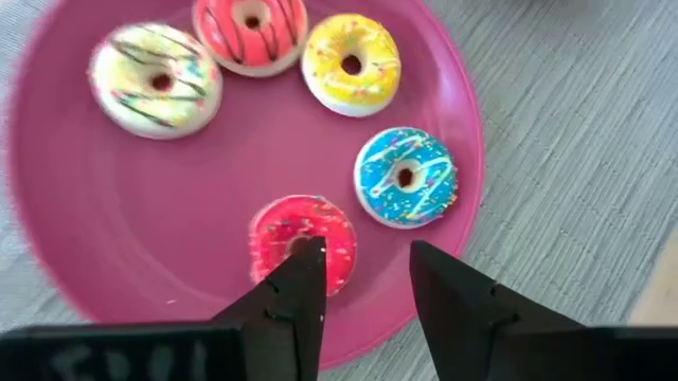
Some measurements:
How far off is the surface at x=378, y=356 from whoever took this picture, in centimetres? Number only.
20.3
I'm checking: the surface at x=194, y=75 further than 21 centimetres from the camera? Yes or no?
no
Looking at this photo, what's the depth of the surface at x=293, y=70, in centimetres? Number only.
19.0
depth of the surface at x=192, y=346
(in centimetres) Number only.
3.5
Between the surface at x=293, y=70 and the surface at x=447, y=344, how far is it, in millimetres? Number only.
160
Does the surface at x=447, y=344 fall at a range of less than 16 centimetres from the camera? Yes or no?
yes
